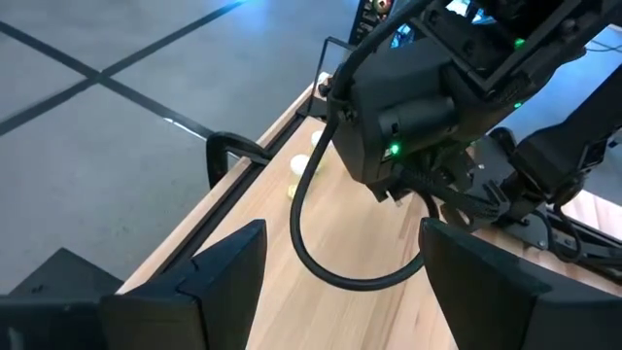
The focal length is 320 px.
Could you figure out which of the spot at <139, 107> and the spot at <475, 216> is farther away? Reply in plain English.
Of the spot at <139, 107> and the spot at <475, 216>, the one farther from the camera is the spot at <139, 107>.

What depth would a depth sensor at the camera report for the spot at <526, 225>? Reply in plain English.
The depth of the spot at <526, 225> is 47.3 centimetres.

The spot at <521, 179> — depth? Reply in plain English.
The spot at <521, 179> appears at a camera distance of 44.1 centimetres.

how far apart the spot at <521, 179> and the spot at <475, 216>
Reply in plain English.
The distance separating the spot at <521, 179> and the spot at <475, 216> is roughly 23.4 centimetres.

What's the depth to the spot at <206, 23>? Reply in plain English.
In this image, the depth of the spot at <206, 23> is roughly 227.1 centimetres.

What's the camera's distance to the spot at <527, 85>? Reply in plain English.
Measured from the camera, the spot at <527, 85> is 14.6 centimetres away.

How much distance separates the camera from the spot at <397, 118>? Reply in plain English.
Relative to the camera, the spot at <397, 118> sits at a depth of 17.5 centimetres.

